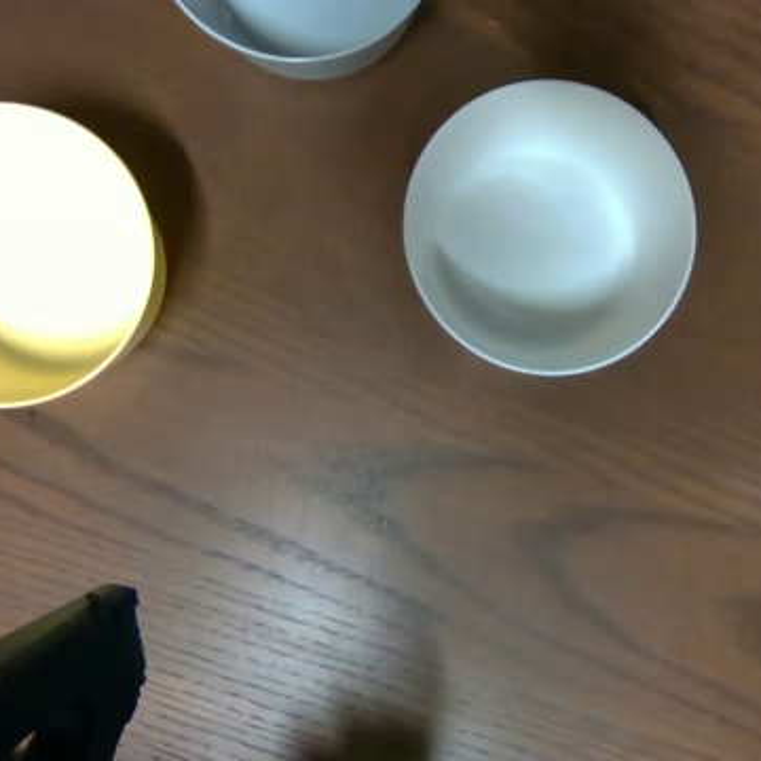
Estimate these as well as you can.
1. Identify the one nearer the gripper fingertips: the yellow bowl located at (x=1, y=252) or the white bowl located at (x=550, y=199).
white bowl
